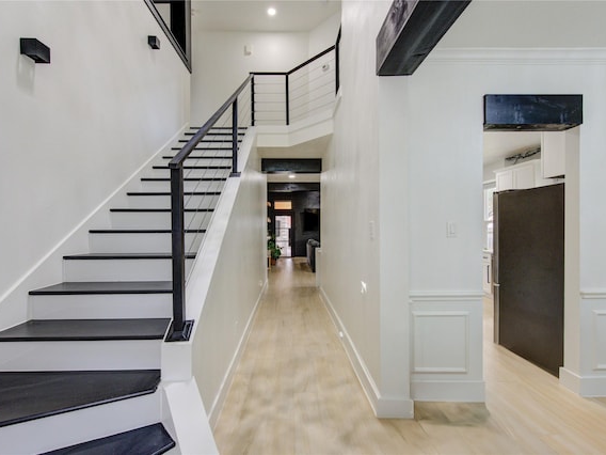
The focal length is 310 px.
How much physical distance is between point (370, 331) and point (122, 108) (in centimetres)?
306

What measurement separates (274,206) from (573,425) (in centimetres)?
1220

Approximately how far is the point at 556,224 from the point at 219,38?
23.6 feet

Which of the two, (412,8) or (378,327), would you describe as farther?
(378,327)

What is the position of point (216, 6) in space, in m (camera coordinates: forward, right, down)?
(6.19, -1.78, -4.47)

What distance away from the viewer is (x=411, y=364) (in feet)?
7.95

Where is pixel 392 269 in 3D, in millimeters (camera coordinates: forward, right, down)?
(2153, 611, 292)

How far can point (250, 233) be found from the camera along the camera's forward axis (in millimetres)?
4070

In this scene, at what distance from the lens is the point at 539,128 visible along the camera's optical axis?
8.58ft

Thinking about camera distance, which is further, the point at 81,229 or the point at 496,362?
the point at 496,362

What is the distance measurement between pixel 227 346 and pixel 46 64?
2349 millimetres

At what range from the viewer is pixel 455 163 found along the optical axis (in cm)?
247

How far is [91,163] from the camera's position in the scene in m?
2.44

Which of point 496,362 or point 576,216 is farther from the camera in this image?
point 496,362

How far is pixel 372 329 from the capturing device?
2.34 metres

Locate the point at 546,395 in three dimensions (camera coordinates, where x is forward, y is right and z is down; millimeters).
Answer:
(2475, 1898, 1313)

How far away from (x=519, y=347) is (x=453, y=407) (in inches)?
55.9

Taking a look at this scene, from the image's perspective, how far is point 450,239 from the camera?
2456mm

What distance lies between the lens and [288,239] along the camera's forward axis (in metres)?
14.1

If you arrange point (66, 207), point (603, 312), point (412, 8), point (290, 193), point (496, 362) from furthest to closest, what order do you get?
point (290, 193) > point (496, 362) > point (603, 312) > point (66, 207) > point (412, 8)

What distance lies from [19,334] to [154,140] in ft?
8.98

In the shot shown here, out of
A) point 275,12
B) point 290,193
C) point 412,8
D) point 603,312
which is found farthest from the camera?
point 290,193

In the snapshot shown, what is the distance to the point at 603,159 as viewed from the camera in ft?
8.35
